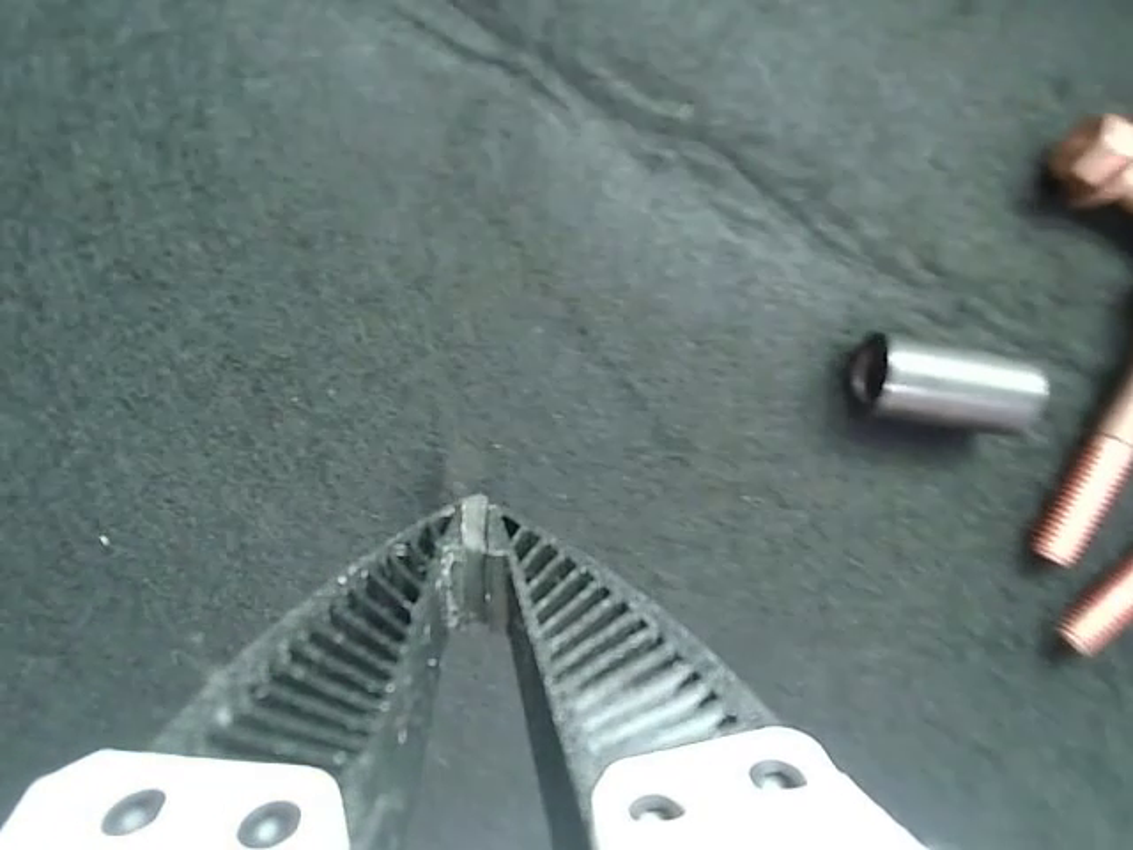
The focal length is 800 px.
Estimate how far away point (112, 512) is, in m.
0.153
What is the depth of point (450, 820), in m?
0.158
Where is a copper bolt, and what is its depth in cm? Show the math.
Position in the image: (1091, 160)
Endpoints: (1090, 117), (1090, 206)
Apparent size = 206 - 117 = 89 px
True size ~ 1.8 cm
Distance = focal length * true size / apparent size = 800 * 1.8 / 89 = 16.2 cm
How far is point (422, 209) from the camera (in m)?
0.161
